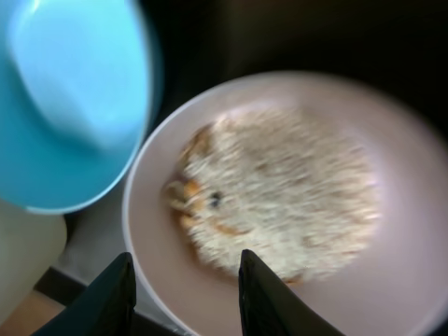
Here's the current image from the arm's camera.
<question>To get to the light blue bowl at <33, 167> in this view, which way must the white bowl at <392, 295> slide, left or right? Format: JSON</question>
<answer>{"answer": "left"}</answer>
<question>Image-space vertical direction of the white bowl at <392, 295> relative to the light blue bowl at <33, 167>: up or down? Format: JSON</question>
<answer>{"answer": "down"}</answer>
